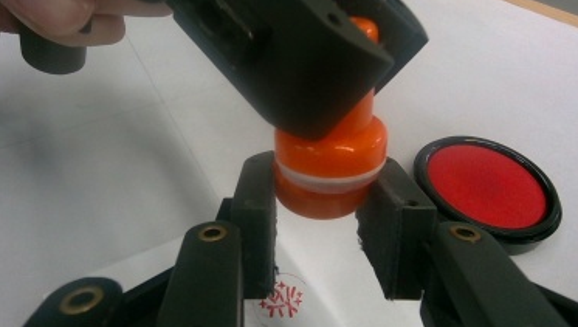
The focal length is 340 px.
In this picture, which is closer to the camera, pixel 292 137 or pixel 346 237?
pixel 292 137

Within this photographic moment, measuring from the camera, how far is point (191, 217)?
0.532ft

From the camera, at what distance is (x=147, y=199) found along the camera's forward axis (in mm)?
169

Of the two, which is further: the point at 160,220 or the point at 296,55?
the point at 160,220

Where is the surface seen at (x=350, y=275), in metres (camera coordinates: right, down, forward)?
(0.026, 0.048, 0.144)

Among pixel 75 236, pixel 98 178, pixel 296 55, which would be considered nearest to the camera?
pixel 296 55

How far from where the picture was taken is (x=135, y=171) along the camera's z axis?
18.1 cm

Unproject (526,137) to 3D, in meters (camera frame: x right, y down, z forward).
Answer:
(0.150, -0.017, 0.212)

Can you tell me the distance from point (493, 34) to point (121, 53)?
330 mm

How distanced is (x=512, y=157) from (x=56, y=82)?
29.4cm

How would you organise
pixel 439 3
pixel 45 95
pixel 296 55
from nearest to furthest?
pixel 296 55 < pixel 45 95 < pixel 439 3

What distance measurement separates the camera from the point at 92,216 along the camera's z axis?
0.161 meters

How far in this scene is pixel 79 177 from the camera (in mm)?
177

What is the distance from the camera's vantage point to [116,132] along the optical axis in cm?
20.2

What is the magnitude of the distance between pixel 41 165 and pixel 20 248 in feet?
0.175

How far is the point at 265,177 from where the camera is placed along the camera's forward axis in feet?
0.257

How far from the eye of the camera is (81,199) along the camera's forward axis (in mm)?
168

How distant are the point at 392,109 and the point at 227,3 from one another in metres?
0.189

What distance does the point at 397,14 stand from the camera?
6.9 cm

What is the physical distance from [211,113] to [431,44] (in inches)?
8.14

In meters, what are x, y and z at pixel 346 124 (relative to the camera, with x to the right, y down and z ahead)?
(0.011, -0.007, 0.063)

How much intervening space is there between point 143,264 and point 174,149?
0.071m

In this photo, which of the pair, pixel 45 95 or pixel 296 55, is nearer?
pixel 296 55
